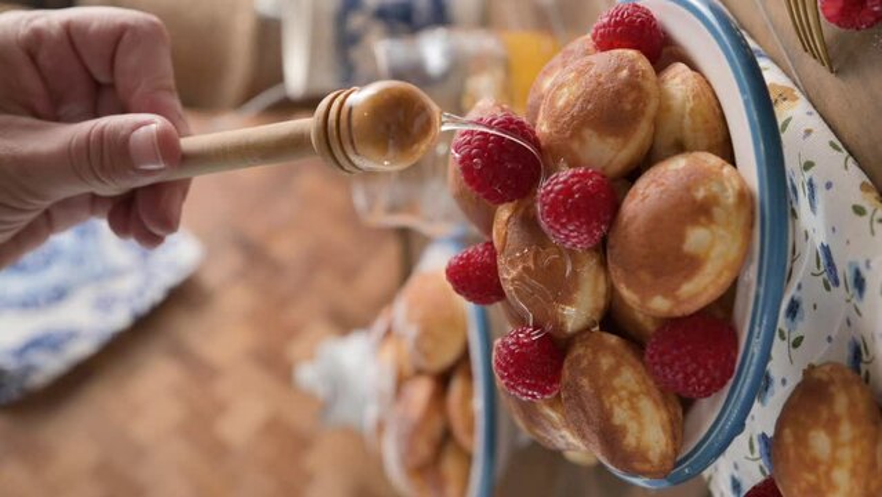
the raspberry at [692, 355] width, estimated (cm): 2.3
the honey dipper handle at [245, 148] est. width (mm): 11
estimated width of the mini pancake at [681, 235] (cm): 4.7
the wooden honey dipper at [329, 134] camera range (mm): 375
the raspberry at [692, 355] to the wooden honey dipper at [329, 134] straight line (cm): 11.9
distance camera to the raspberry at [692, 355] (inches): 14.5
